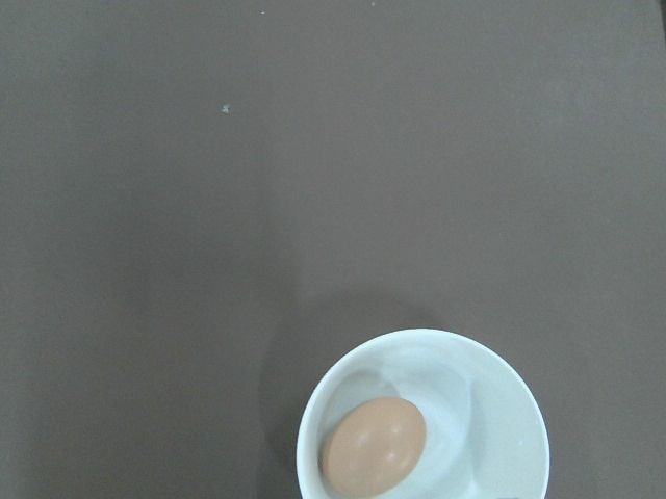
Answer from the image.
**Of the surface at x=518, y=412 and the surface at x=14, y=297, which sits deeper in the scene? Answer in a sentence.**
In this photo, of the surface at x=518, y=412 and the surface at x=14, y=297, the more distant one is the surface at x=14, y=297.

**camera to the surface at x=136, y=26 distance pls
Roughly is fine. Answer in a sentence.**
The estimated depth of the surface at x=136, y=26 from the camera is 31 cm.

**What's the straight distance from the surface at x=14, y=297 over to the surface at x=136, y=26? Roughly is fine. Answer in a sentence.**
The segment joining the surface at x=14, y=297 and the surface at x=136, y=26 has a length of 18 cm.

**does the surface at x=37, y=437 exceed 19 cm in distance from the camera
Reply YES or NO.**
YES

**How far away does the surface at x=660, y=29 sit from the point where this was shot? Roughly is fine. Answer in a sentence.**
The distance between the lens and the surface at x=660, y=29 is 30 cm.

**I'd like the distance from the camera to the surface at x=237, y=292. Roughly is fine. Answer in a sentence.**
In this image, the depth of the surface at x=237, y=292 is roughly 28 cm.

**Depth of the surface at x=387, y=47 from the viewer? Roughly is fine. Answer in a sentence.**
The camera's distance to the surface at x=387, y=47 comes out to 30 cm.

